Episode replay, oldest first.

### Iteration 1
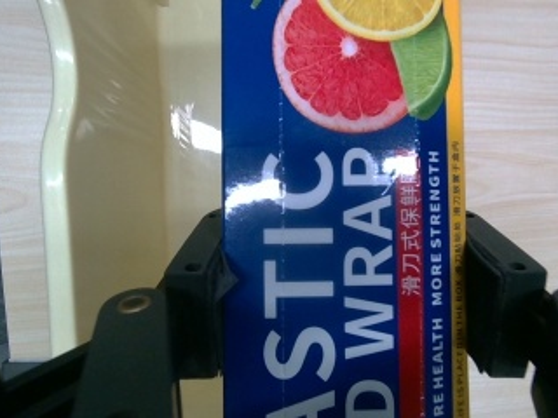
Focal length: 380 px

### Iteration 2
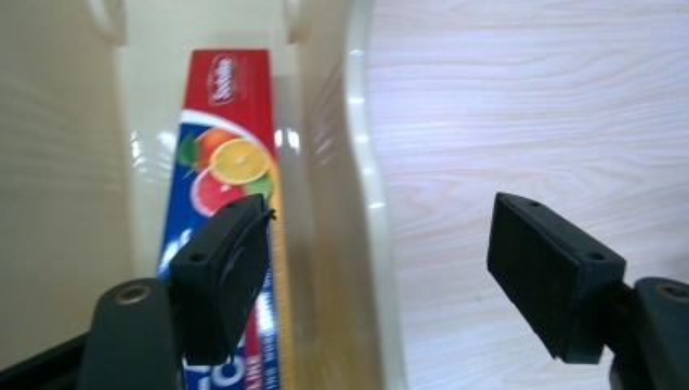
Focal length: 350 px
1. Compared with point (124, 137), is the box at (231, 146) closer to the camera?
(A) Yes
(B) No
A
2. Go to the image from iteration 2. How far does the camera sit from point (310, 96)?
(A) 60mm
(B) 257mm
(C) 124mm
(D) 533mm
B
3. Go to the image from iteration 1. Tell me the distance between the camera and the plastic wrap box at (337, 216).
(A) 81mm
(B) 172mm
A
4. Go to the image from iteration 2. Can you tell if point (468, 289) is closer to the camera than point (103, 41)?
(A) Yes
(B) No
B
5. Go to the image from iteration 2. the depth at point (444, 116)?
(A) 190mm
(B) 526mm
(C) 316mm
C
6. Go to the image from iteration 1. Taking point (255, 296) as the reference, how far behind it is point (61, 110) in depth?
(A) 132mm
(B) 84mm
B
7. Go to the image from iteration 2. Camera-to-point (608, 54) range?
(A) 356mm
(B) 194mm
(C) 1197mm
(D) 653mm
A
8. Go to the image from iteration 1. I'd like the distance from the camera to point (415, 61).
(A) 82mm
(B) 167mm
A
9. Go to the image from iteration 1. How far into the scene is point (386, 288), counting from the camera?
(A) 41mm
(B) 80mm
B
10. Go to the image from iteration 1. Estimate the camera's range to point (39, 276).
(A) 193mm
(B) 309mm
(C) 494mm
B
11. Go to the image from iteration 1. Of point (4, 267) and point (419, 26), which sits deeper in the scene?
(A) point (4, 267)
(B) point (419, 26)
A
